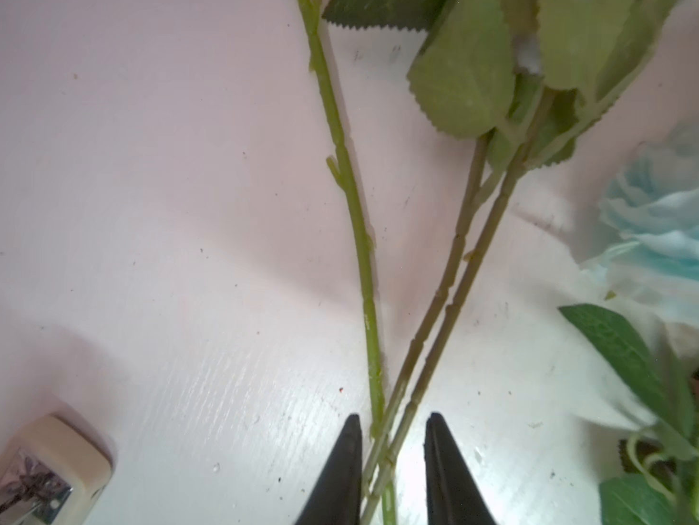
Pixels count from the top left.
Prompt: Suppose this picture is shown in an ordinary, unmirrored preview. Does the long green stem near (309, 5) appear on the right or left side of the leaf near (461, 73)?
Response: left

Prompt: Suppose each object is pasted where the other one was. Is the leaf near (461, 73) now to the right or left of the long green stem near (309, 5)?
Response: left

